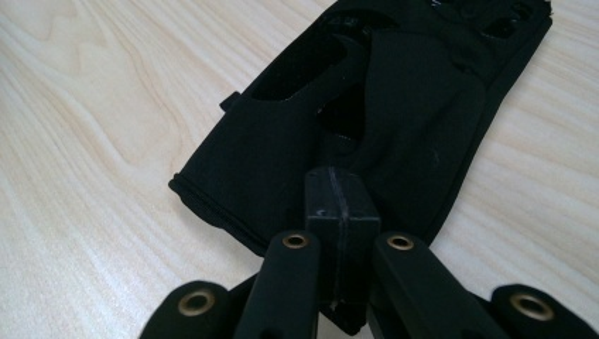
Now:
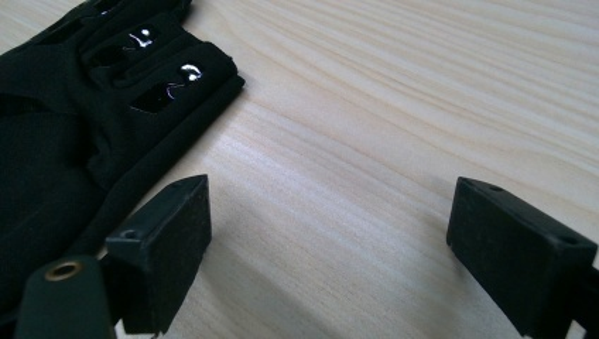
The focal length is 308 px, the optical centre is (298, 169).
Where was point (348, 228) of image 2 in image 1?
out of view
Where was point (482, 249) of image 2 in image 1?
on the gripper
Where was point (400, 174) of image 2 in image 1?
out of view
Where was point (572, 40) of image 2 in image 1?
out of view
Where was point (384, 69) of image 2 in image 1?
out of view
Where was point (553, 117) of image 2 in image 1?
out of view
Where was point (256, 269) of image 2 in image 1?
out of view
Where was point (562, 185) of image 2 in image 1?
out of view
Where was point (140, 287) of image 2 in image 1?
on the gripper
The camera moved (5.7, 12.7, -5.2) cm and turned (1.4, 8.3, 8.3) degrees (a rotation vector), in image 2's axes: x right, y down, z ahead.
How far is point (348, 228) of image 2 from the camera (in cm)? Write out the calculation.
In image 1: out of view, so can't triangulate
Depth ≈ 10.7 cm
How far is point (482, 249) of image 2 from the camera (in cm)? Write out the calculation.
In image 1: it moves with the camera, so can't triangulate
Depth ≈ 7.5 cm
